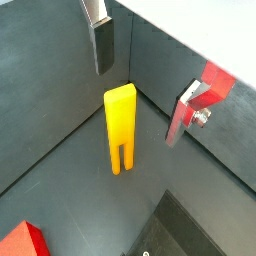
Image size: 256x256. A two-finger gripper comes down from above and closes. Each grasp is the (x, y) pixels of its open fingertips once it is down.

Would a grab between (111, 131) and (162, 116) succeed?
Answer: No

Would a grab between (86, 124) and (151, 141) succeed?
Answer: No

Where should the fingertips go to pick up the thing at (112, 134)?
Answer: [[103, 106], [139, 125]]

